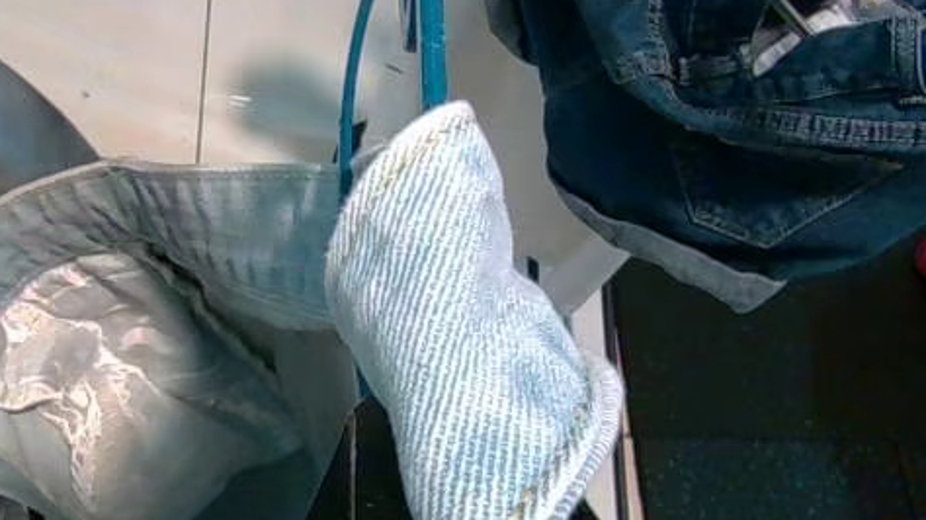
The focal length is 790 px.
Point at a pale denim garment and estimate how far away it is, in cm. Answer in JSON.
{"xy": [505, 415], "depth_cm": 7.1}
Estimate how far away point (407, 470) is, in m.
0.074
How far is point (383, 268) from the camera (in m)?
0.082
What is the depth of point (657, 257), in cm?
52.4
